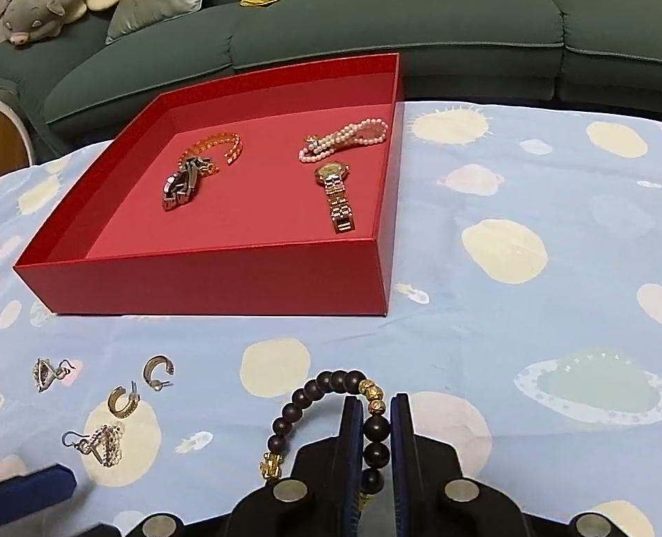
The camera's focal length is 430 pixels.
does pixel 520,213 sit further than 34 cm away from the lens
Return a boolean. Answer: False
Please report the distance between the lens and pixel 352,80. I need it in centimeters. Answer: 35.0 cm.
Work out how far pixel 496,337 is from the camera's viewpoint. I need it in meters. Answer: 0.180 m.
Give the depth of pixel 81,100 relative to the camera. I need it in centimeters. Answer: 99.8 cm.
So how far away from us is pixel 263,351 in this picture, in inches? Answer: 8.0 in.
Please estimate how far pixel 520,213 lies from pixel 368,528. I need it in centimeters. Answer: 18.8 cm.
